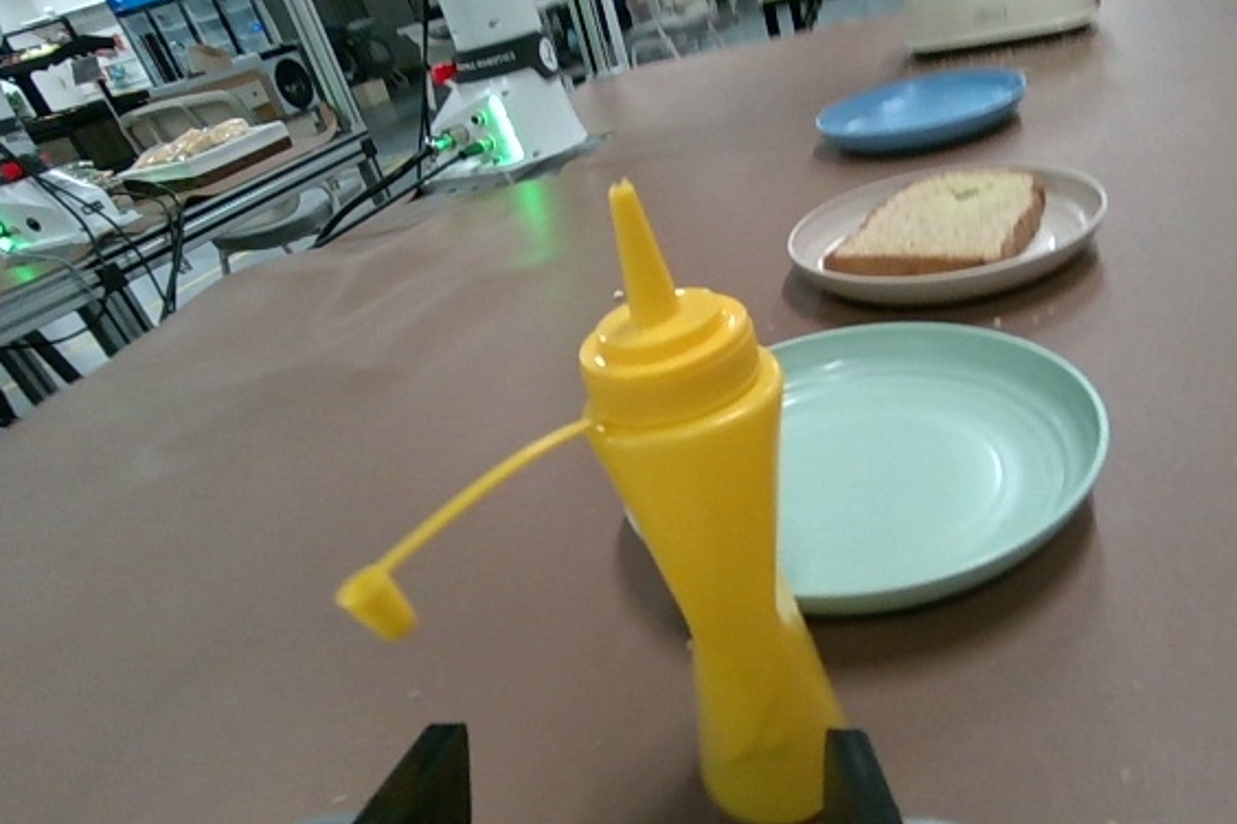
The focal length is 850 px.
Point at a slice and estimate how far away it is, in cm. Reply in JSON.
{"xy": [957, 220], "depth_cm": 54.4}
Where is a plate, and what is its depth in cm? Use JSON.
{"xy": [944, 445], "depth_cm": 36.9}
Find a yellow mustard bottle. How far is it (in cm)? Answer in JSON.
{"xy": [681, 375], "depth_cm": 16.3}
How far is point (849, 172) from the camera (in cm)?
75.7
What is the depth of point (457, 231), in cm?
89.2
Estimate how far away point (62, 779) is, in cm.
32.6
